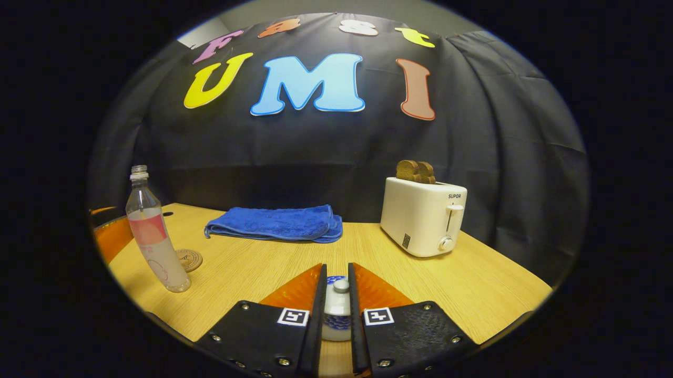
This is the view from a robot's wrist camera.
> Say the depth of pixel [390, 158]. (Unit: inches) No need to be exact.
19
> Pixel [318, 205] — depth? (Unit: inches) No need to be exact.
20
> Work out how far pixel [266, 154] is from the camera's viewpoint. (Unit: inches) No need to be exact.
18
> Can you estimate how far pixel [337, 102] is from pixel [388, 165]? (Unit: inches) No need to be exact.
11
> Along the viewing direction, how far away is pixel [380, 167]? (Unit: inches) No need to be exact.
19
